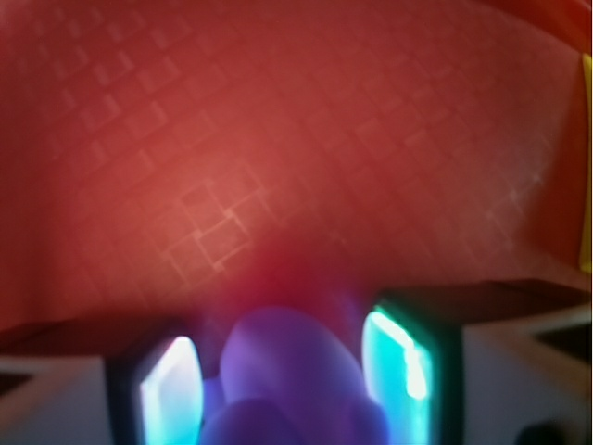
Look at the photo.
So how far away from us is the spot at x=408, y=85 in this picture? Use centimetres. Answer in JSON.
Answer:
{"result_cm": 8.3}
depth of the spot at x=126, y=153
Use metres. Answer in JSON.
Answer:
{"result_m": 0.079}
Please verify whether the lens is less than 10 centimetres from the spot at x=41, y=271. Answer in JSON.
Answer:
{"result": true}
